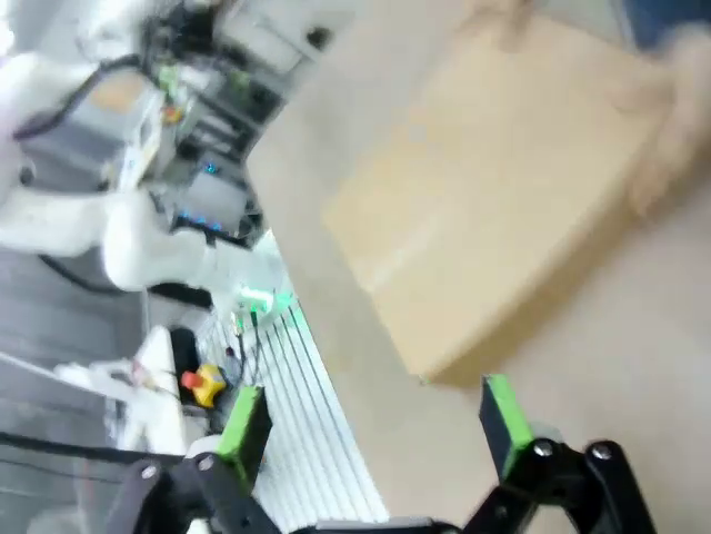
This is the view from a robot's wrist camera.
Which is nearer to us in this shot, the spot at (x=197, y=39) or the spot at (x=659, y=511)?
spot at (x=659, y=511)
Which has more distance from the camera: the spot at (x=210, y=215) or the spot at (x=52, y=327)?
spot at (x=52, y=327)
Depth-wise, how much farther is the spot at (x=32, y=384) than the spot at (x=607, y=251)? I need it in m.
1.813
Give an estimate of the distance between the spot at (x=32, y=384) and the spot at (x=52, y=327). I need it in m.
0.735
